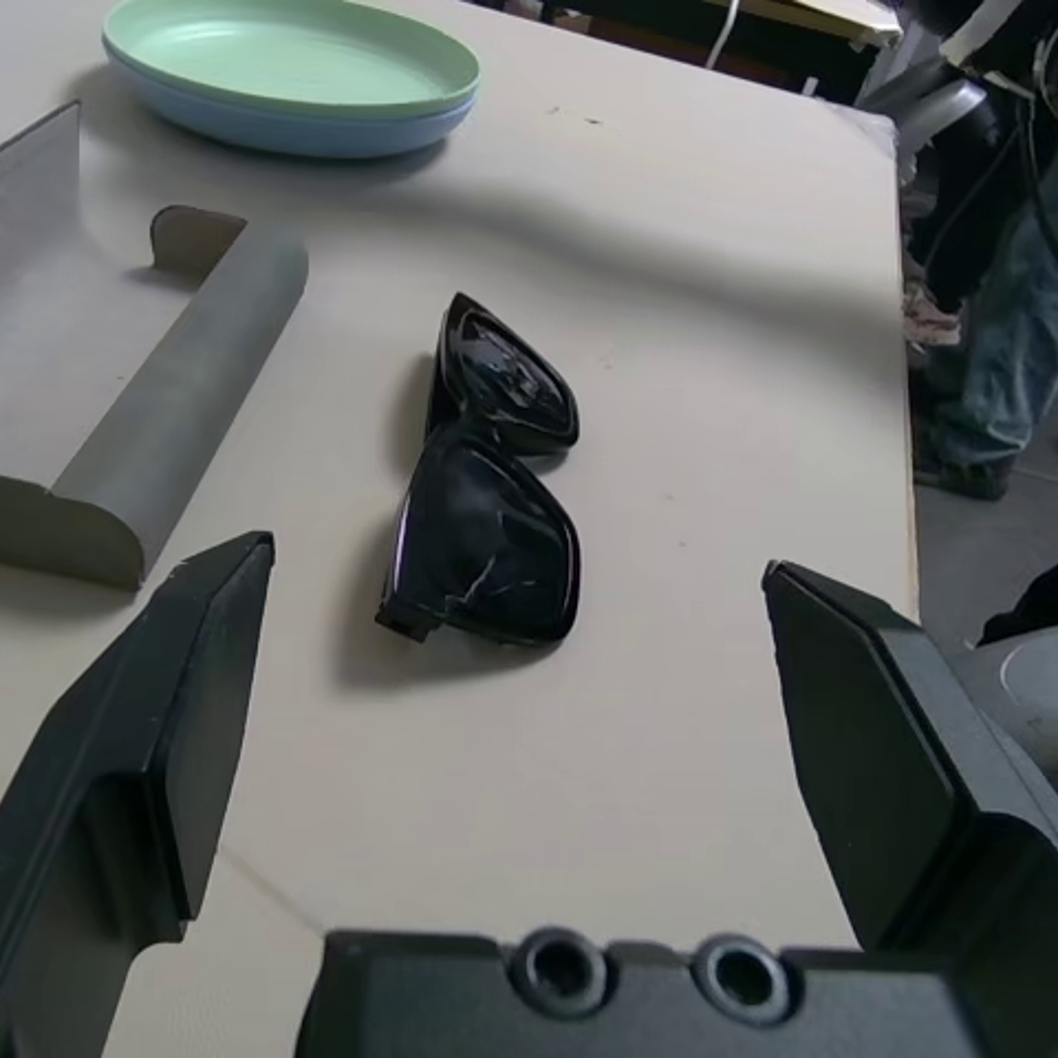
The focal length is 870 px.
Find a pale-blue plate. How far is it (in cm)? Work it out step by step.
Pixel: (289, 122)
Edge pixels: (137, 96), (450, 132)
Apparent size = sqrt((450 - 137)**2 + (132 - 96)**2) = 315 px
Actual size ~ 15.5 cm
Depth = focal length * actual size / apparent size = 870 * 15.5 / 315 = 42.8 cm
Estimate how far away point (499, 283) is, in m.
0.374
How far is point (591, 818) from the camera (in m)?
0.199
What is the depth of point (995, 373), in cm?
148.5
